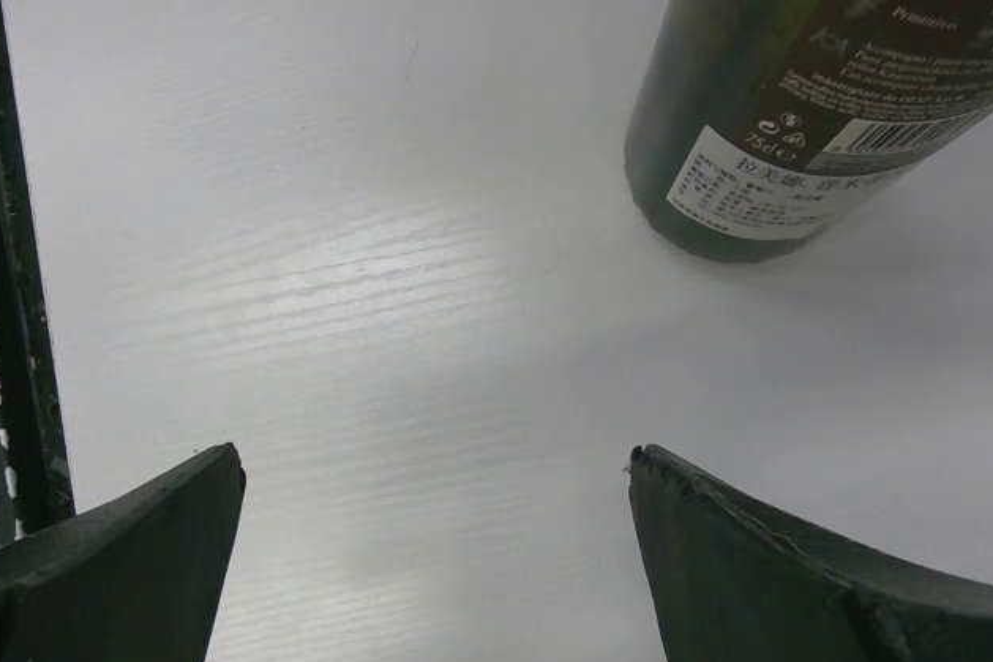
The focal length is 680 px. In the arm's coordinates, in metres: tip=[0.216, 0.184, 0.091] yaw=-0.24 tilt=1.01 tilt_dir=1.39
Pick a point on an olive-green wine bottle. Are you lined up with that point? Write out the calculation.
Olive-green wine bottle: at (804, 95)
Where the gripper would land, going straight down: (458, 461)
Error right in the image ~ 0.072 m
Error up in the image ~ 0.067 m
Image right, in the arm's axes = (cos(yaw), sin(yaw)) = (cos(-0.24), sin(-0.24)) = (0.971, -0.238)
Image up, in the arm's axes = (-sin(yaw), cos(yaw)) = (0.238, 0.971)
Move = error right * image right + error up * image up = 0.072 * (0.971, -0.238) + 0.067 * (0.238, 0.971) = (0.086, 0.048) m
Goal = tip + move = (0.216, 0.184) + (0.086, 0.048) = (0.302, 0.232) m
Length of the move = sqrt(0.086**2 + 0.048**2) = 0.098 m
Lined up (within 0.02 m)? 0.098 >= 0.02, so no
